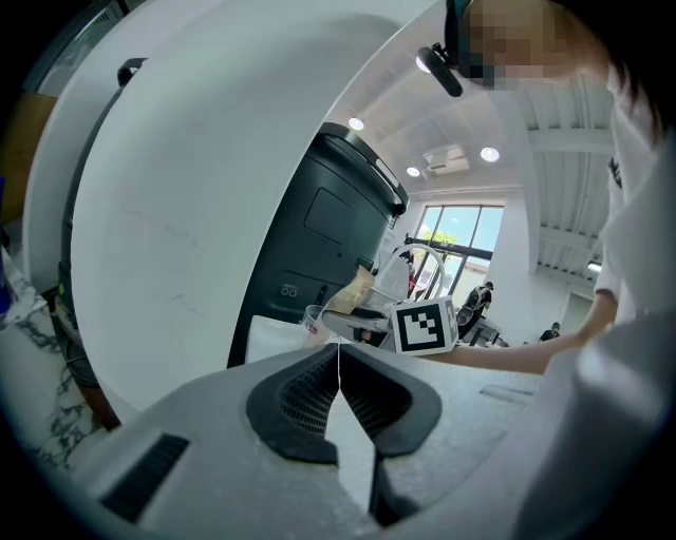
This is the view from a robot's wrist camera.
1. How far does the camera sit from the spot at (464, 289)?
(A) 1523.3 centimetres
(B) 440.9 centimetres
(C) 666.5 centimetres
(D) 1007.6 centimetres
B
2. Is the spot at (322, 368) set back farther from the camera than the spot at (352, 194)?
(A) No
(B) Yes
A
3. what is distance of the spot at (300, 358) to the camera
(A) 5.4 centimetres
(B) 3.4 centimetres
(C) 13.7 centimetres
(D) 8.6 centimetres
D
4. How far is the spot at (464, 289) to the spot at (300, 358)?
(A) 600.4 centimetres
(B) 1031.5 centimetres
A
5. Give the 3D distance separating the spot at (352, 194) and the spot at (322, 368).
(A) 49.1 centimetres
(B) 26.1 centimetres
A
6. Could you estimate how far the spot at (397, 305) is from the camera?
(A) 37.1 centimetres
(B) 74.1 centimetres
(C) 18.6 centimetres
C
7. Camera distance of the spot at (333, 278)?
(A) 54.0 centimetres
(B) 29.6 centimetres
A
